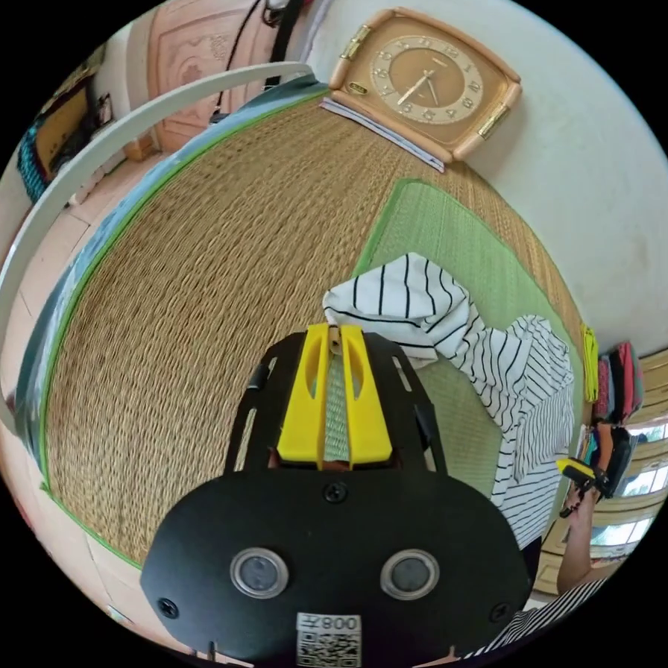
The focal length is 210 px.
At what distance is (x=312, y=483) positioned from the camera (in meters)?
0.048

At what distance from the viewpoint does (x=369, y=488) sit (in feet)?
0.154

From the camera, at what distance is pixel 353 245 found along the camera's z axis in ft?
0.640

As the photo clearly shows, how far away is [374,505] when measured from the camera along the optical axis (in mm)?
43

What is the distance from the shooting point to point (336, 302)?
169 mm

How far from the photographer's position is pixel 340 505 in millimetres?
43

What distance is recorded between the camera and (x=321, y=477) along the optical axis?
0.164 ft

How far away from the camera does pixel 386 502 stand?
0.043 meters

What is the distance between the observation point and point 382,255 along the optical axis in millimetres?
195
